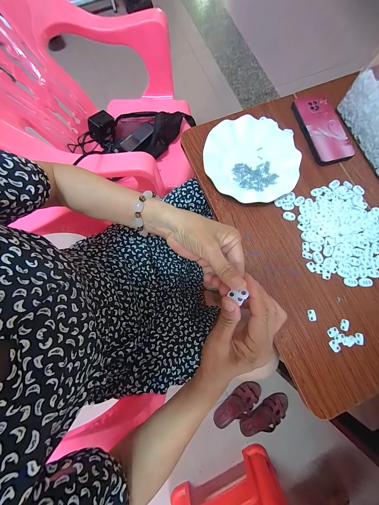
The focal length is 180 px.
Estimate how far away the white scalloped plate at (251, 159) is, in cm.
36.1
